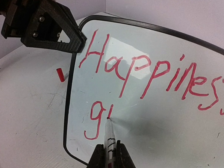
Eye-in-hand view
Prompt: how far away is the white marker at (110,138) from the camera in this shot
Give it in cm. Leave out the unit.
Response: 9.9

Prompt: Give the depth of the short stroke at (110,111) relative to the camera. Give it in cm. Leave out the unit.
Response: 14.2

Prompt: How much farther from the camera is pixel (103,121) than pixel (173,40) (cm)? Leave out the unit.
Response: 4.2

